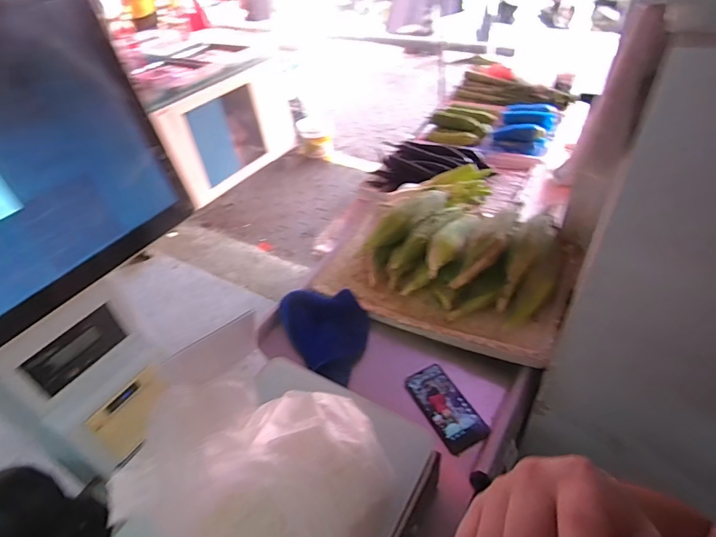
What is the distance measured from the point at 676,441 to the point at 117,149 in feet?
2.603

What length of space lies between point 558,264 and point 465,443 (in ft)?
1.427

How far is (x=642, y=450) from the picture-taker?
636mm

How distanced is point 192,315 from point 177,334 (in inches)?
5.51

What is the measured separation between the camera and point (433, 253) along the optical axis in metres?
0.893

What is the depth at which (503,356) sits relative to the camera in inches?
31.03

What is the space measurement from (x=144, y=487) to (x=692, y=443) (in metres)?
0.678

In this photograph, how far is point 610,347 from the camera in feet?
1.821

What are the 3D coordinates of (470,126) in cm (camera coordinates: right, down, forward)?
(51.4, -64.6, 194.6)

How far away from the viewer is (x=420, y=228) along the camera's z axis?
95.5 centimetres

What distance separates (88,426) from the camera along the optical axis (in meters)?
0.483

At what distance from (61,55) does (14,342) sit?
0.273m

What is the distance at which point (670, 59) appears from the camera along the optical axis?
0.361 metres

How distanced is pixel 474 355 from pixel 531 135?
131.5 centimetres

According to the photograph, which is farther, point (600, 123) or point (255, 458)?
point (600, 123)

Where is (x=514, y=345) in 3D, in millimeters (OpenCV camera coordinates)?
(296, 145, 808)

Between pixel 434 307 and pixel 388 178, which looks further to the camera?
pixel 388 178

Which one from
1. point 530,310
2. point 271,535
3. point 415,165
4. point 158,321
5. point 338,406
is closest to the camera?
point 271,535

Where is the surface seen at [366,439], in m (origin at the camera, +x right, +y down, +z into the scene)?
(0.009, 0.177, 0.443)

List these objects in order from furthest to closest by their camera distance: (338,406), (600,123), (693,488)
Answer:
(693,488), (600,123), (338,406)

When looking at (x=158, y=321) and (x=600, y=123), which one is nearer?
(x=600, y=123)

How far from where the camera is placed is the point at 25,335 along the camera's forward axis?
424mm

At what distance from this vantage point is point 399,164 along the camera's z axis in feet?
5.391
